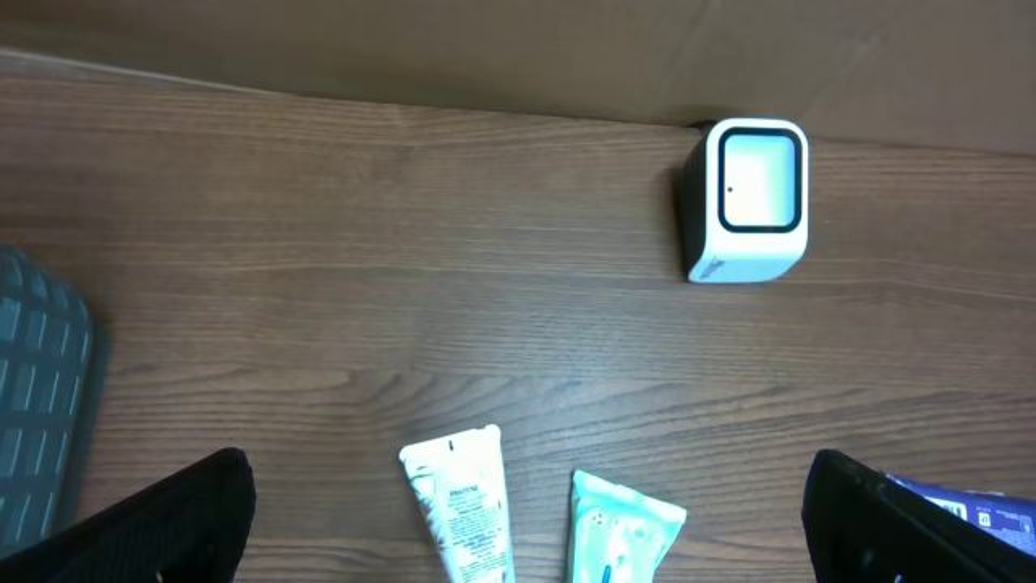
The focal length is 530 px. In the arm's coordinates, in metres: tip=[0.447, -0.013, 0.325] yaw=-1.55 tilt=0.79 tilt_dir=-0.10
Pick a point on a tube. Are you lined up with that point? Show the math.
Tube: at (455, 462)
Where the gripper would land, going straight down: (463, 472)
Offset right in the image ≈ -0.007 m
Offset up in the image ≈ 0.007 m
Image right, in the arm's axes = (cos(yaw), sin(yaw)) = (cos(-1.55), sin(-1.55)) = (0.021, -1.000)
Image up, in the arm's axes = (-sin(yaw), cos(yaw)) = (1.000, 0.021)
Move = offset right × image right + offset up × image up = -0.007 × (0.021, -1.000) + 0.007 × (1.000, 0.021) = (0.007, 0.007) m
Target = tip + move = (0.447, -0.013) + (0.007, 0.007) = (0.454, -0.006) m
Length of the move = √(0.007² + 0.007²) = 0.010 m
Lined up (within 0.02 m)? 0.010 < 0.02, so yes
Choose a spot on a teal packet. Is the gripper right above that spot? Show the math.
Teal packet: at (627, 525)
Where the gripper would land, going straight down: (463, 472)
Offset right in the image ≈ 0.122 m
Offset up in the image ≈ -0.037 m
Image right, in the arm's axes = (cos(yaw), sin(yaw)) = (cos(-1.55), sin(-1.55)) = (0.021, -1.000)
Image up, in the arm's axes = (-sin(yaw), cos(yaw)) = (1.000, 0.021)
Move = offset right × image right + offset up × image up = 0.122 × (0.021, -1.000) + (-0.037) × (1.000, 0.021) = (-0.034, -0.123) m
Target = tip + move = (0.447, -0.013) + (-0.034, -0.123) = (0.413, -0.136) m
Length of the move = √((-0.034)² + (-0.123)²) = 0.128 m
Lined up (within 0.02 m)? 0.128 ≥ 0.02, so no
